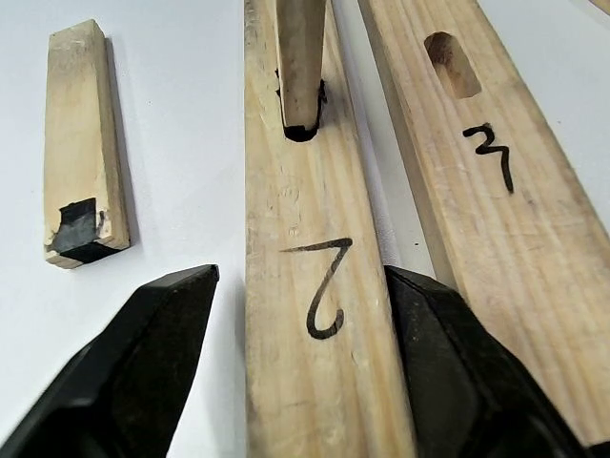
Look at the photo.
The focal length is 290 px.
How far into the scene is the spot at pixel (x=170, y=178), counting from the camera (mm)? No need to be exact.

117

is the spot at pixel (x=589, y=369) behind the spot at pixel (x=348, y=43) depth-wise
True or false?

False.

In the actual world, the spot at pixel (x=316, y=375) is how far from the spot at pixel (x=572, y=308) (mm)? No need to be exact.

72

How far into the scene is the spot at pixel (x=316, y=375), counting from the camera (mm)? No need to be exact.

76

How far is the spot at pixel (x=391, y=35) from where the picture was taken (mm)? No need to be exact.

120

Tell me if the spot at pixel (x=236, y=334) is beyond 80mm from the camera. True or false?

True.

